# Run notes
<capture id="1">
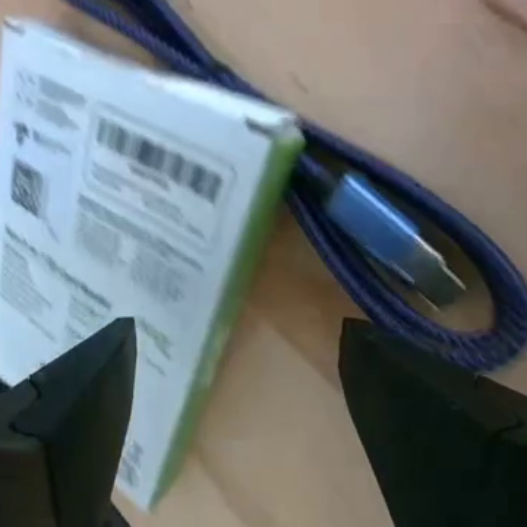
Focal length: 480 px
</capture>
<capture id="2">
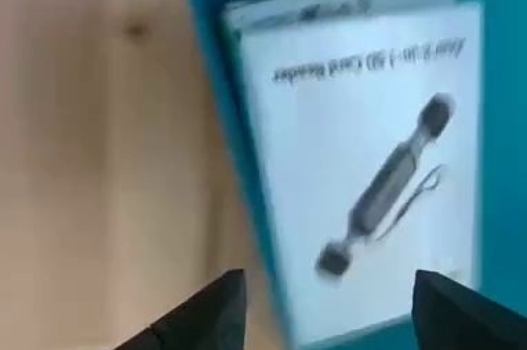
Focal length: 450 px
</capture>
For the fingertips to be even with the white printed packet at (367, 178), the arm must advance 0.070 m.
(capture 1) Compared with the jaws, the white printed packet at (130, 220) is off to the left.
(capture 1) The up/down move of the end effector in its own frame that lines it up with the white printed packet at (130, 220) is 0.026 m up.
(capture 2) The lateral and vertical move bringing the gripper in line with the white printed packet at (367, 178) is 0.016 m right and 0.010 m up.
